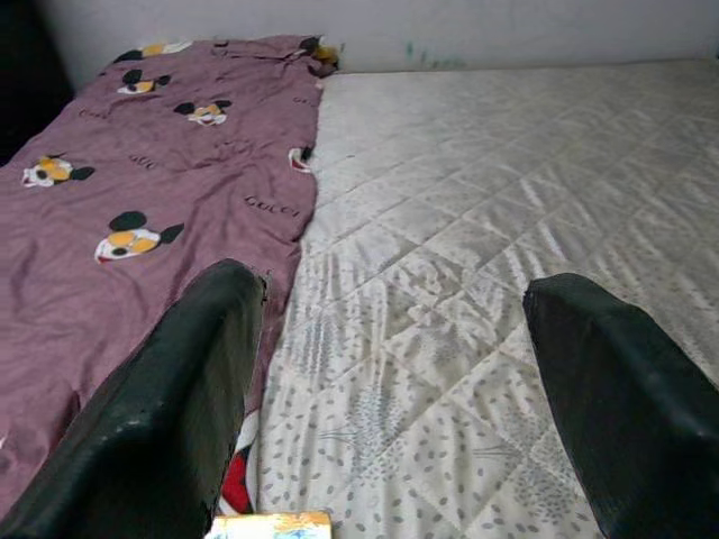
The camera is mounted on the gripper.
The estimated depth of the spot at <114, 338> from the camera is 54.7 centimetres.
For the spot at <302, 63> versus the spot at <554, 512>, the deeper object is the spot at <302, 63>.
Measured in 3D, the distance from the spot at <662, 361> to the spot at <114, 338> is 59.3 centimetres.
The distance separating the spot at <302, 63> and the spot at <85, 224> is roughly 73.6 centimetres.
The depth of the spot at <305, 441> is 46.6 centimetres.
